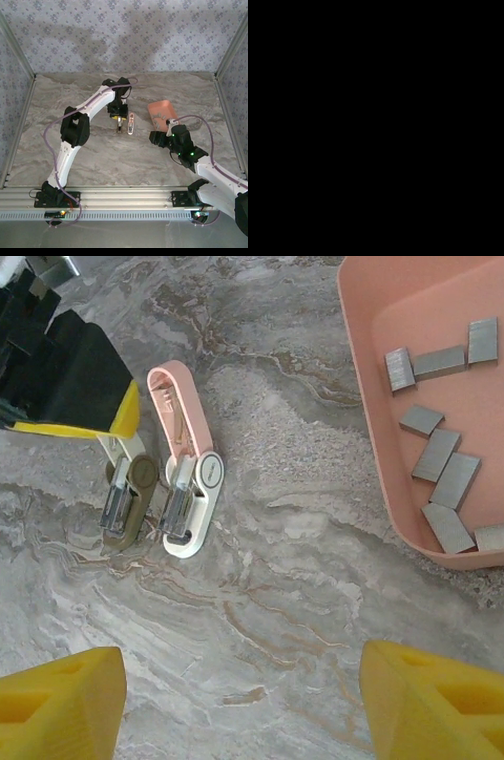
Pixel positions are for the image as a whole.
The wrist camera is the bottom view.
The salmon tray at pixel (366, 392) or the stapler at pixel (191, 481), farther from camera? Reply in plain English. Seen from the camera, of the salmon tray at pixel (366, 392) and the stapler at pixel (191, 481) the further one is the stapler.
How far does the table at pixel (268, 540) lie from the point of view of this shot? Reply in plain English. From the viewpoint of this photo, the table at pixel (268, 540) is 23.0 centimetres away.
Tell me the distance from the viewpoint to the spot at pixel (113, 367). Reply in plain English. The spot at pixel (113, 367) appears at a camera distance of 22.1 centimetres.
